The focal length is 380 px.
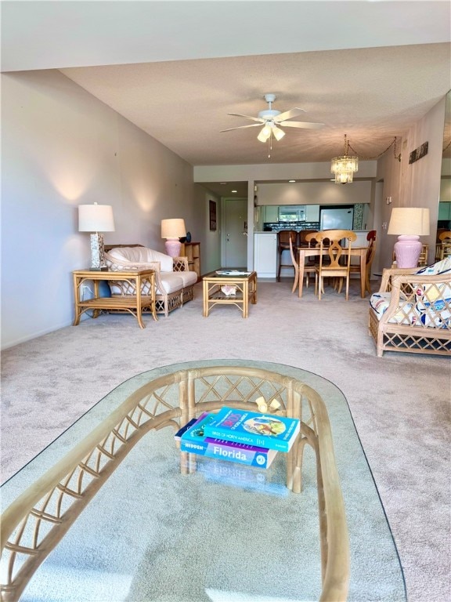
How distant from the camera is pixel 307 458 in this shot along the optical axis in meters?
1.11

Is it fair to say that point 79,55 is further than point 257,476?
Yes

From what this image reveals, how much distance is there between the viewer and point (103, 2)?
2.08 metres

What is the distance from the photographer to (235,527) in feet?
3.44

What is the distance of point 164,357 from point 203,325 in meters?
1.07

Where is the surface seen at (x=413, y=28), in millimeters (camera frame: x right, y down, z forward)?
(1134, -1638, 2264)

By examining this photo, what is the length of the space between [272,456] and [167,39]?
2.58 meters

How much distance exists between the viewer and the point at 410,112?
15.9 ft

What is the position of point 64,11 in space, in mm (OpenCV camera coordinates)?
(-920, -1655, 2150)

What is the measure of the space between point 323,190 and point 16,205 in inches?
283

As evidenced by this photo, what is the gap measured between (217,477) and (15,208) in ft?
9.97

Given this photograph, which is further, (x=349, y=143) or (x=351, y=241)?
(x=349, y=143)

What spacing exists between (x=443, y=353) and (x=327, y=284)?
4.63 meters

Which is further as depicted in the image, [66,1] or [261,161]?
[261,161]

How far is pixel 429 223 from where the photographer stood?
4.24 meters

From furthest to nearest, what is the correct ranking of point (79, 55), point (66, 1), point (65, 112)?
point (65, 112) > point (79, 55) > point (66, 1)

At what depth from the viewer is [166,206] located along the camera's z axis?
268 inches

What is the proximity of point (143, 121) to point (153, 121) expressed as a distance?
5.6 inches

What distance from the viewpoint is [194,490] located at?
3.59ft

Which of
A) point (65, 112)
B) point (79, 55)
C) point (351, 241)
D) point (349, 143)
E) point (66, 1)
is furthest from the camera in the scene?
point (349, 143)

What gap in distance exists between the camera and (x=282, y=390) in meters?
1.42

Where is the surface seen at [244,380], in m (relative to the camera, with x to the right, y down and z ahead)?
(0.10, 0.41, 1.93)

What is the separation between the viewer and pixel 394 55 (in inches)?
131
